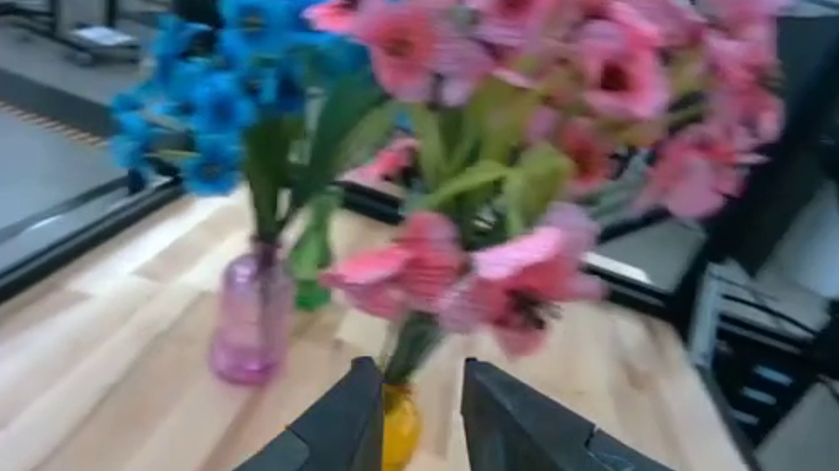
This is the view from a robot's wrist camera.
If the hand sits mid-frame, which side of it, right or left, has more room to spare because of the purple vase seen at (248,343)?
right

Scanning the photo from the right edge inward, does the purple vase seen at (248,343) show up later than the yellow vase seen at (402,422)?
yes

